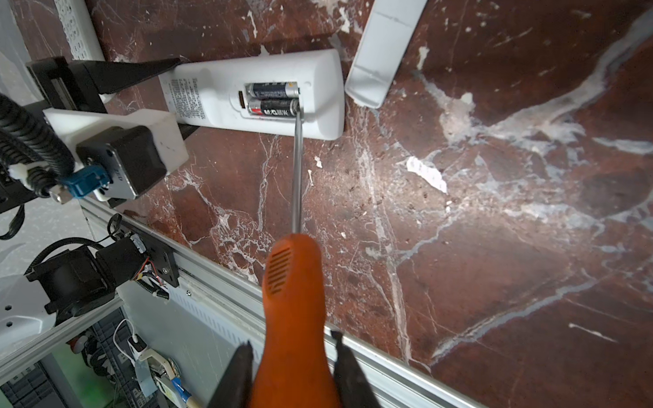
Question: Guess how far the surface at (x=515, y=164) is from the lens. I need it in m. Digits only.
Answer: 0.154

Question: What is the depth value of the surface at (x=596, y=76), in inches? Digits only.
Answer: 5.0

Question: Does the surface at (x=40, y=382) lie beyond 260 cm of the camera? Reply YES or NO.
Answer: NO.

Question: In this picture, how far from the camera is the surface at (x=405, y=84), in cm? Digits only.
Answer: 16.4

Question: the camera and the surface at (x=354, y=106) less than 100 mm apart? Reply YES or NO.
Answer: NO.

